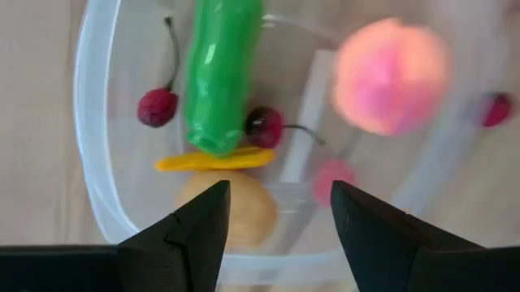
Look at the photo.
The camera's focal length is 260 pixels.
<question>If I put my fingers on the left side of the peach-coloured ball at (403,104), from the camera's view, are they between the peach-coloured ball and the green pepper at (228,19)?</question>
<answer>Yes</answer>
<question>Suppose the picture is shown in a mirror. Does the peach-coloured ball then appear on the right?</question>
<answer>No</answer>
